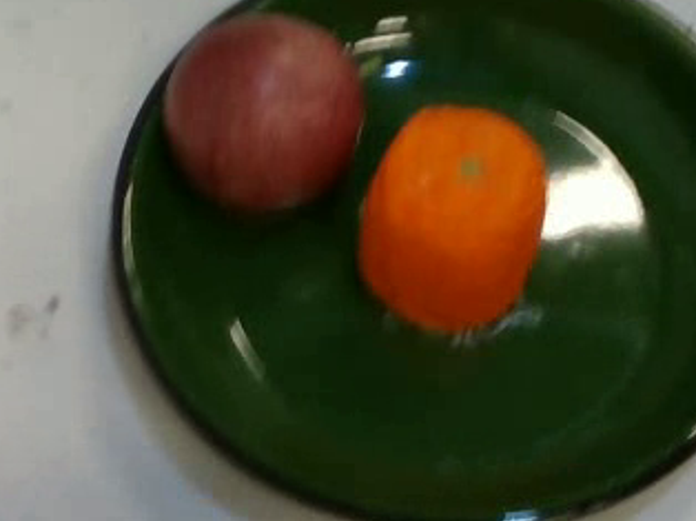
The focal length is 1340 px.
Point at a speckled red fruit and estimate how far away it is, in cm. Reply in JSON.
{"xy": [264, 103], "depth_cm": 43.1}
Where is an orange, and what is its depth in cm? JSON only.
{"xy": [457, 202], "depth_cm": 42.6}
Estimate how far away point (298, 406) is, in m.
0.444
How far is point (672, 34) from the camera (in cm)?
48.1
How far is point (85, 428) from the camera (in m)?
0.443
